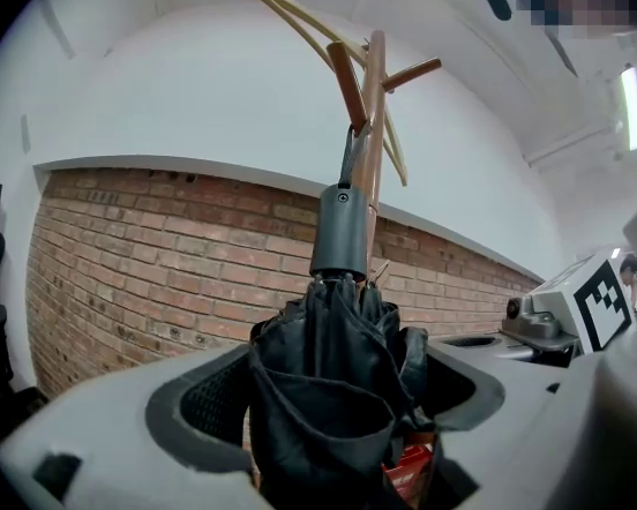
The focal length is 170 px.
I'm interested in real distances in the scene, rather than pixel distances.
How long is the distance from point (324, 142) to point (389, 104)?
14.87 inches

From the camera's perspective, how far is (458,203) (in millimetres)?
560

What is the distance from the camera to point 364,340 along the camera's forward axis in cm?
8.0

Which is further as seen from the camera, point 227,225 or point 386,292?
point 386,292

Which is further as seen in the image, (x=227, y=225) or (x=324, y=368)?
(x=227, y=225)

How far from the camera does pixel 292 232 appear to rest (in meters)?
0.573

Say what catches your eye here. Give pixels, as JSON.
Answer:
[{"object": "peg", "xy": [345, 87]}]

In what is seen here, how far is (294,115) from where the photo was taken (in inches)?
18.40

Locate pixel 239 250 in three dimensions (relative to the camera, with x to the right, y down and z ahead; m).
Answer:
(-0.250, -0.014, 0.533)

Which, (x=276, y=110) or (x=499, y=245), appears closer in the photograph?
(x=276, y=110)

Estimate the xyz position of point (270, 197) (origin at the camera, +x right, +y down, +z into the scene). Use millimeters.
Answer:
(-163, -193, 573)

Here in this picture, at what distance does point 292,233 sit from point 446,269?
27.61 inches

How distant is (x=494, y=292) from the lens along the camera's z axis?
762 millimetres

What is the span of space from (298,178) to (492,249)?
0.897 meters

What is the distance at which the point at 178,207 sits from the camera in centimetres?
51.0

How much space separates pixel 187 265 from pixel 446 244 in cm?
104.8

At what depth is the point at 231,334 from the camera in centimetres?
49.5

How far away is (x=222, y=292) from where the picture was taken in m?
0.506
